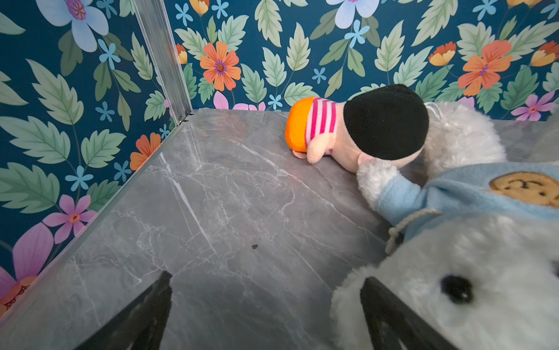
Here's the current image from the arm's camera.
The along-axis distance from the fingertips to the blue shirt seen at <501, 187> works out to 47 millimeters.
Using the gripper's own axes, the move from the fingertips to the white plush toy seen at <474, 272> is 88 millimeters right, 16 millimeters up and 5 millimeters back.
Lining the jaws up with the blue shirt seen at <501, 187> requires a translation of 149 millimeters right and 25 millimeters up.
